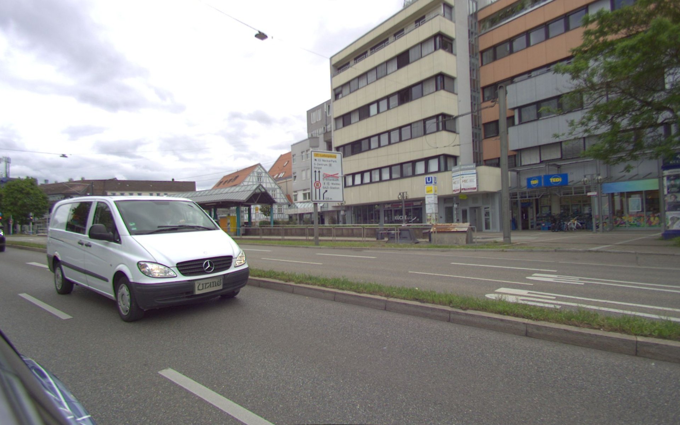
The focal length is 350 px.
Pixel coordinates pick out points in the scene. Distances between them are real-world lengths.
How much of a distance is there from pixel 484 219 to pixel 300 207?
3033cm

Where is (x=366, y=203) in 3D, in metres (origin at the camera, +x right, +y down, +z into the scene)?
(3.78, -0.91, 41.71)

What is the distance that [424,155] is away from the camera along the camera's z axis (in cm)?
3485

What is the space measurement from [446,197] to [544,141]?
31.6 feet

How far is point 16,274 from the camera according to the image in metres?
10.1

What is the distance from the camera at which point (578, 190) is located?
28.0 meters

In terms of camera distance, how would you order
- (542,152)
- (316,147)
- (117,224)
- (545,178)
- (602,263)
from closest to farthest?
(117,224) < (602,263) < (545,178) < (542,152) < (316,147)

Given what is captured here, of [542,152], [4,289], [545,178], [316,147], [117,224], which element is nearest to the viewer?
[117,224]

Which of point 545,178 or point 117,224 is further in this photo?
point 545,178

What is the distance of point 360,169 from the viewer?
1678 inches

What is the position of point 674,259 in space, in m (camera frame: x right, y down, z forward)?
(11.63, 1.61, 12.11)

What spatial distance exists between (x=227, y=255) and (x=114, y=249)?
70.1 inches

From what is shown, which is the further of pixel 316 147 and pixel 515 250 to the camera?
pixel 316 147

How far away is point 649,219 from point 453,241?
17034 mm

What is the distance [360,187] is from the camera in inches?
1674

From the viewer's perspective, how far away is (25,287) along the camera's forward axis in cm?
795

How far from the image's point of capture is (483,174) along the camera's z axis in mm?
29968

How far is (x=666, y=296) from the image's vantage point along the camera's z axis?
635 cm

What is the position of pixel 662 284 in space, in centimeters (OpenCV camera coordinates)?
(728, 158, 785)

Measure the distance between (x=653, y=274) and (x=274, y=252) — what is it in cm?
1394

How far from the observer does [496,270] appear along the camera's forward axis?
33.2ft

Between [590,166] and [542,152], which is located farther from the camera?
[542,152]

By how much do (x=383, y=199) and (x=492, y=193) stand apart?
1166 cm
